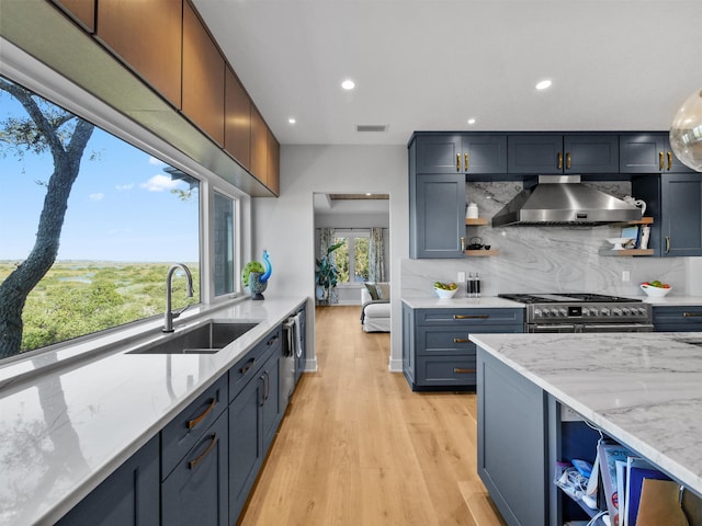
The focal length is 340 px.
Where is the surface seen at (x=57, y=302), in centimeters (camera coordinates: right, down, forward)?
(-127, 17, 147)

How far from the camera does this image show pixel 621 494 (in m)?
0.96

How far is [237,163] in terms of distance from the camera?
2461 mm

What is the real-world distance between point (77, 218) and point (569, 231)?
4.36 m

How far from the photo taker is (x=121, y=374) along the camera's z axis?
4.03 feet

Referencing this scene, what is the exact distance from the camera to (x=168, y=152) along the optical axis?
7.73 feet

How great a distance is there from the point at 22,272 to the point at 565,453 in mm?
2131

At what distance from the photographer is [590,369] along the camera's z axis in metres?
1.24

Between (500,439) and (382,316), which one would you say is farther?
(382,316)

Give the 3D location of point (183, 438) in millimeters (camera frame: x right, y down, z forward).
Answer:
(-514, 541, 1046)

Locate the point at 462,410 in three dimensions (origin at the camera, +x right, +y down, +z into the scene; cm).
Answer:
(95, 125, 289)

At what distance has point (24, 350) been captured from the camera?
1.30 meters

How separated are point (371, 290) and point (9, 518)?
6316 mm

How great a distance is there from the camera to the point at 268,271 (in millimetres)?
3691

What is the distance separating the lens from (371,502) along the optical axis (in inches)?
70.8

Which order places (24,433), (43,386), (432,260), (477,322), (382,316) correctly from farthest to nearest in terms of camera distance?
(382,316) > (432,260) > (477,322) > (43,386) > (24,433)

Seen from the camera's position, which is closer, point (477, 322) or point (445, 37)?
point (445, 37)

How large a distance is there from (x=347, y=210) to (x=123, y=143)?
7389mm

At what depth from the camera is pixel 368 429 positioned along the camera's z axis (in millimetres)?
2562

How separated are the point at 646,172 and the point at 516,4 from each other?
284 centimetres

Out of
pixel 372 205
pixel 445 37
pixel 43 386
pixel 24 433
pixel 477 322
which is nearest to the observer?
pixel 24 433

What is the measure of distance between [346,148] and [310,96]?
3.91 ft

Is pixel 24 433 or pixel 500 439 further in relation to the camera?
pixel 500 439
